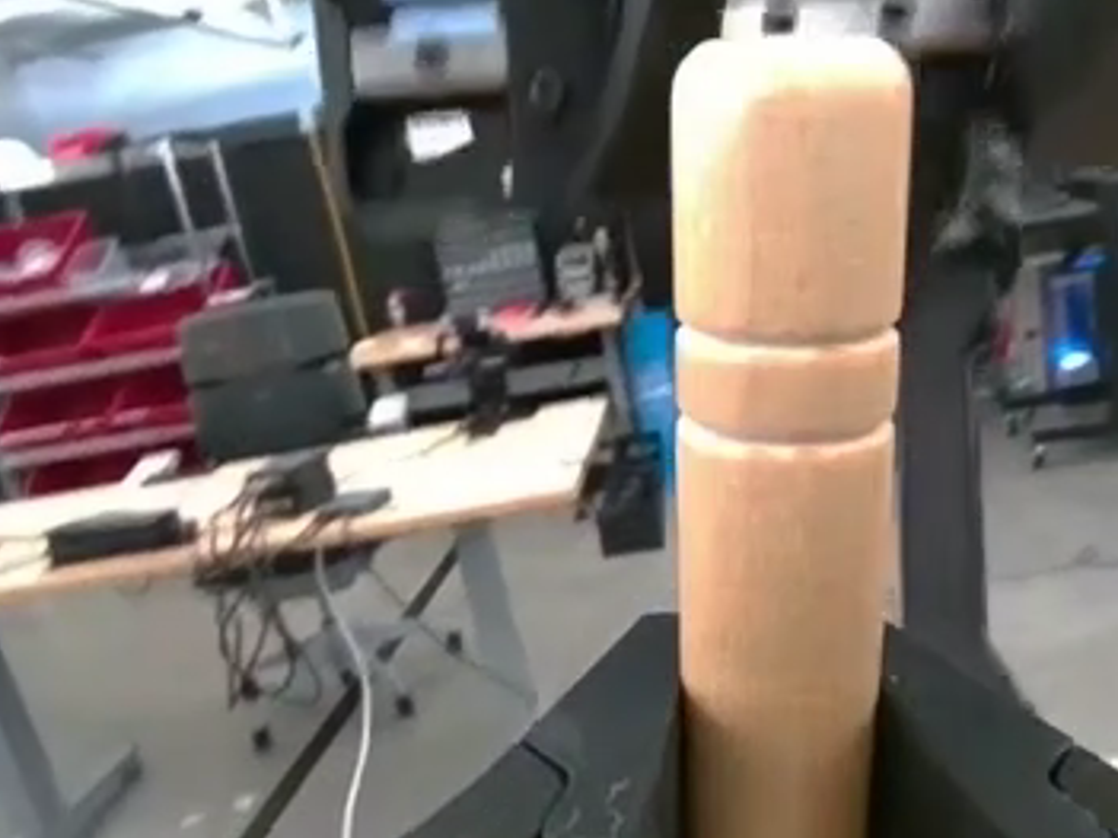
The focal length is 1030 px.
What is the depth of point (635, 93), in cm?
15.3
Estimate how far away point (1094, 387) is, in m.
3.921
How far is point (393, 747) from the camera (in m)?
2.613
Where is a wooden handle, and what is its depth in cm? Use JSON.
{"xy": [788, 103], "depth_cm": 6.9}
